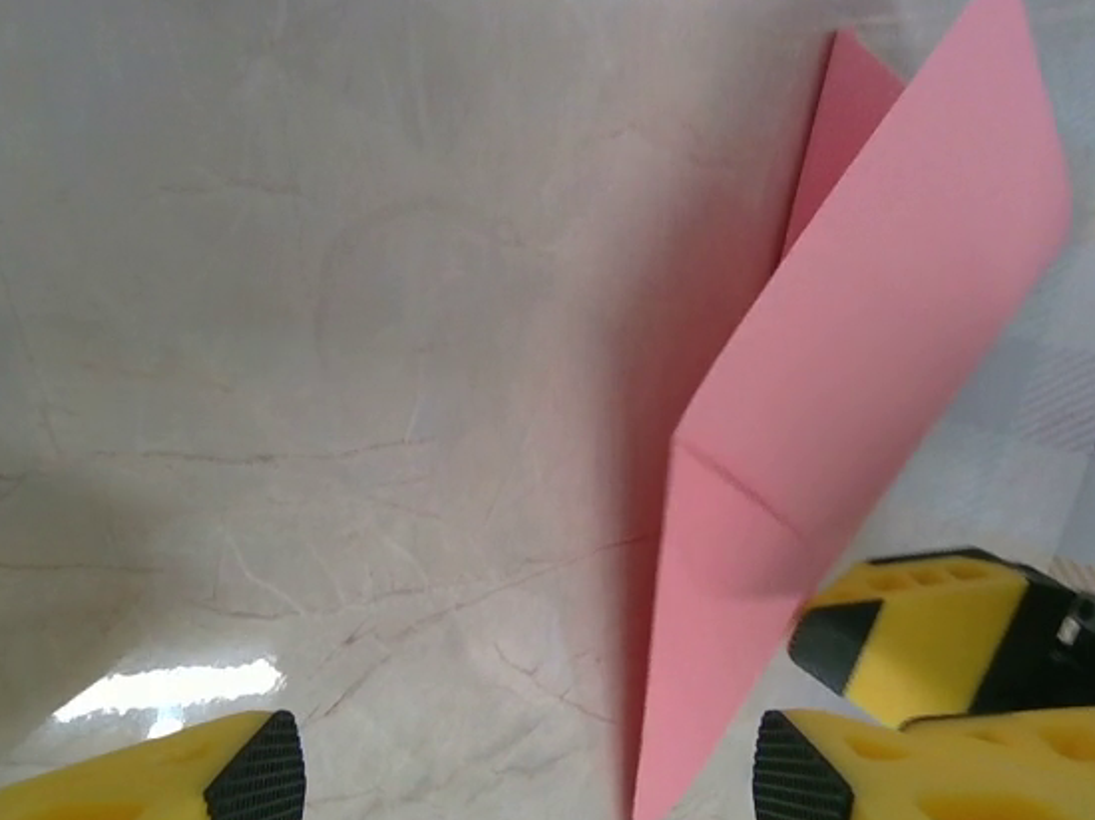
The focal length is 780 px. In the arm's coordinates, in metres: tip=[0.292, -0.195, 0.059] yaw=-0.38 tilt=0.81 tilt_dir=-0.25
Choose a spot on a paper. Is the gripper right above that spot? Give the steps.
Paper: at (851, 375)
Where the gripper would land: (329, 619)
Offset right in the picture ≈ 0.150 m
Offset up in the picture ≈ 0.012 m
Picture right, in the arm's axes = (cos(yaw), sin(yaw)) = (cos(-0.38), sin(-0.38)) = (0.929, -0.371)
Picture up, in the arm's axes = (-sin(yaw), cos(yaw)) = (0.371, 0.929)
Move = offset right · picture right + offset up · picture up = 0.150 · (0.929, -0.371) + 0.012 · (0.371, 0.929) = (0.144, -0.045) m
Goal = tip + move = (0.292, -0.195) + (0.144, -0.045) = (0.436, -0.240) m
Distance to move = √(0.144² + (-0.045)²) = 0.151 m
Lined up (within 0.02 m)? 0.151 ≥ 0.02, so no
